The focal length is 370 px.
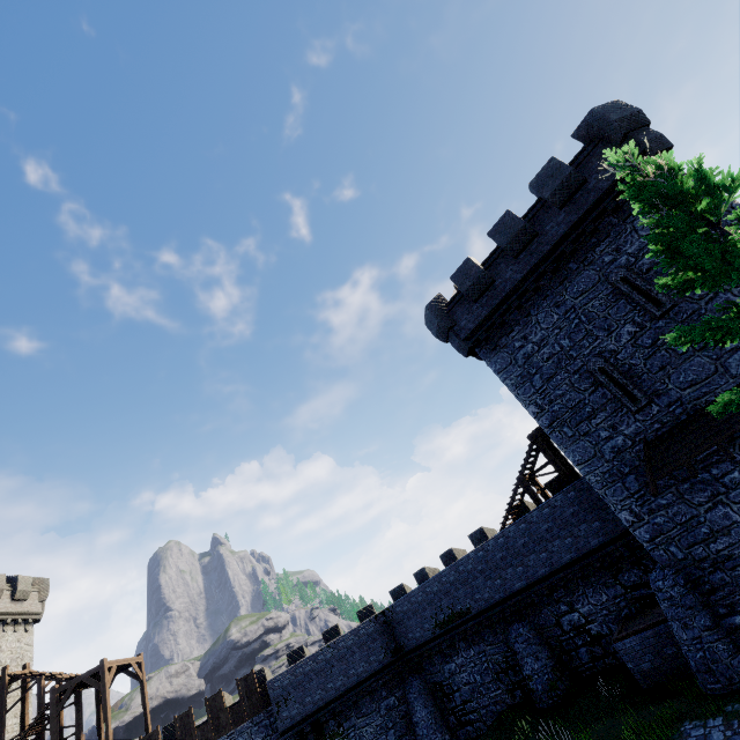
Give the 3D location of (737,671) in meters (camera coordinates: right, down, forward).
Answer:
(10.47, 8.59, 10.55)

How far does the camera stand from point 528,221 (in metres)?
16.3

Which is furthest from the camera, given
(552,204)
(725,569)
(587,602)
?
(587,602)

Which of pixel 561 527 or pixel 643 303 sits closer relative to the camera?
pixel 643 303

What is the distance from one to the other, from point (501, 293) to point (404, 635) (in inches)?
832

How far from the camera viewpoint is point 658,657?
1327 cm

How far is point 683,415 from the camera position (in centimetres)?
1252

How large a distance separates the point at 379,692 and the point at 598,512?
680 inches

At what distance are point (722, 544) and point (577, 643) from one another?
9091mm

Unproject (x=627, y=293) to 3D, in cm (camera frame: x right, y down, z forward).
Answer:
(964, -288, 1387)

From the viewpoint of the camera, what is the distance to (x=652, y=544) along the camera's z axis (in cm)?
1275

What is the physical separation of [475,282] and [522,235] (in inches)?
107

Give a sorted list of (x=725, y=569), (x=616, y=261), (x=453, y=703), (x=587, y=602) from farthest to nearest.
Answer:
(x=453, y=703)
(x=587, y=602)
(x=616, y=261)
(x=725, y=569)

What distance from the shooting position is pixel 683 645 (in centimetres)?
1170

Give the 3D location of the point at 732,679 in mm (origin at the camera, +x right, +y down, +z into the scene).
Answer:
(10333, 8817, 10547)

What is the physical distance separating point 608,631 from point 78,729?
31.6 meters

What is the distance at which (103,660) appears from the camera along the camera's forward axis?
23.4m

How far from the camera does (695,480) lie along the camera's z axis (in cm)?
1216

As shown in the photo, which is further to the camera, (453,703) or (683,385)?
(453,703)

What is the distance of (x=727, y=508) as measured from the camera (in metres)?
11.6

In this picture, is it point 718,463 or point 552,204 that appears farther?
point 552,204

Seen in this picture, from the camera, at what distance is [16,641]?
29344mm

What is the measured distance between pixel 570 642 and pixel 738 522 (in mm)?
10086
